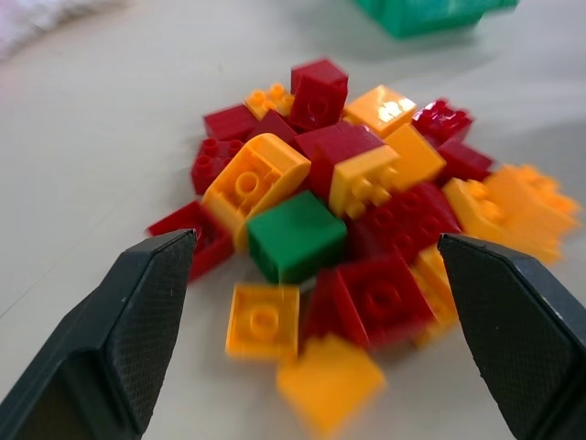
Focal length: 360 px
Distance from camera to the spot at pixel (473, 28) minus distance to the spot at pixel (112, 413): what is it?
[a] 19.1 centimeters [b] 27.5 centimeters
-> [b] 27.5 centimeters
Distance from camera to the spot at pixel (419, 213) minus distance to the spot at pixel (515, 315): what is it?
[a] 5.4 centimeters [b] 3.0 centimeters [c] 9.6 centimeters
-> [c] 9.6 centimeters
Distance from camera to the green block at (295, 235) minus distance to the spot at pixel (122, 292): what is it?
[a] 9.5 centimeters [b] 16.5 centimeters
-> [a] 9.5 centimeters
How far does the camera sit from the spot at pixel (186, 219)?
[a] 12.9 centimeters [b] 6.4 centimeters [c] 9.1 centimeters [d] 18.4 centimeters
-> [d] 18.4 centimeters
